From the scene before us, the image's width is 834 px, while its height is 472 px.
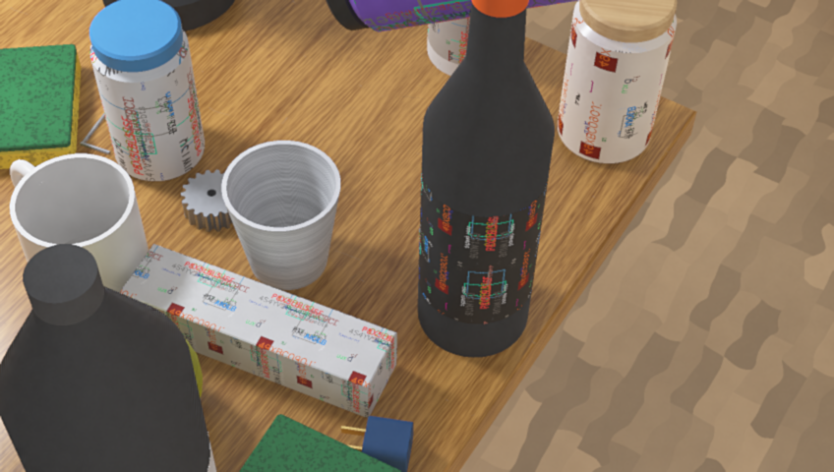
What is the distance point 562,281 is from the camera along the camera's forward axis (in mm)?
921

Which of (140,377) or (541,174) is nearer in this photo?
(140,377)

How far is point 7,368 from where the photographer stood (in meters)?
0.578

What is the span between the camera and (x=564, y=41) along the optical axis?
2.397m

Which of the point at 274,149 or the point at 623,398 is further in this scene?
the point at 623,398

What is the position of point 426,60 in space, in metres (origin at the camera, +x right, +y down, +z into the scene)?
(0.007, -0.140, 1.053)

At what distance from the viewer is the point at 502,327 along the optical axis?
2.822 ft

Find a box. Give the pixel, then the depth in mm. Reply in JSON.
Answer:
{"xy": [268, 330], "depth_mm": 845}

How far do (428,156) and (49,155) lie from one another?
13.74 inches

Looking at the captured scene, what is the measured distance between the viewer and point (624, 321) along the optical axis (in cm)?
202.1

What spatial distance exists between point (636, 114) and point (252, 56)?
1.030 ft

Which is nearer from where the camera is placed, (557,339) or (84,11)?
(84,11)

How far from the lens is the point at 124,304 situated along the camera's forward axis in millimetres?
569

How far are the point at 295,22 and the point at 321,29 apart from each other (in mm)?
23

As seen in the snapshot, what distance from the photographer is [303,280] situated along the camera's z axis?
0.906 metres

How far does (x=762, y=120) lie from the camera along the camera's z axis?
2.285 metres

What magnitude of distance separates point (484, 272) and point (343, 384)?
115 mm

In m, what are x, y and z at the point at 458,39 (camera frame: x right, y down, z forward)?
(0.032, -0.150, 1.009)

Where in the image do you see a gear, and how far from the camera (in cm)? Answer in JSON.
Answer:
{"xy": [206, 202], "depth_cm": 93.7}
